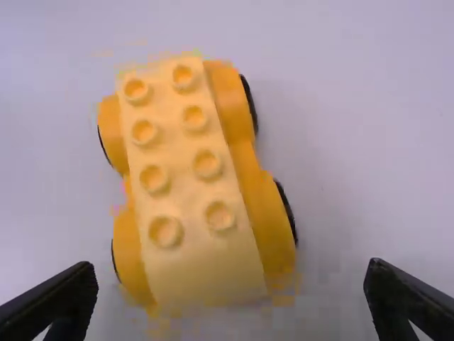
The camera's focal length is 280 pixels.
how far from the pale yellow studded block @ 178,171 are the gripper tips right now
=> 0.040 m
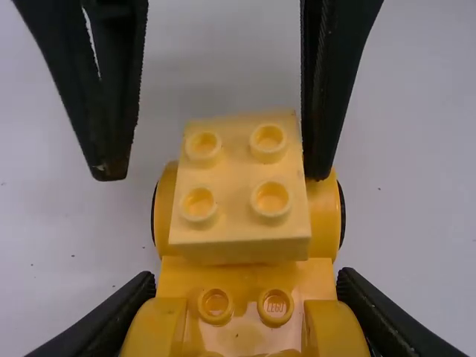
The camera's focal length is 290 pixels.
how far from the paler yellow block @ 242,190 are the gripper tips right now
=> 0.041 m
